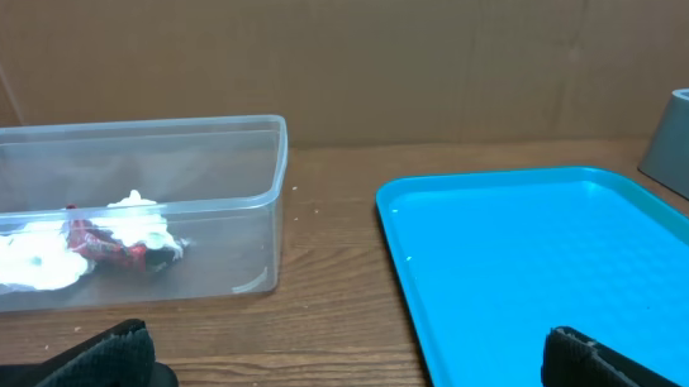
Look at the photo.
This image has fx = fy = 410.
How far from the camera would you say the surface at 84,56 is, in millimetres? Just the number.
542
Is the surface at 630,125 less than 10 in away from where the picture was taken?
no
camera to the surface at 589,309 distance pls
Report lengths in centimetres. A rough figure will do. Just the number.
32
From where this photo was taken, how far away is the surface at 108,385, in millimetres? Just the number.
79
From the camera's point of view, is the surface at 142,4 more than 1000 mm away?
no
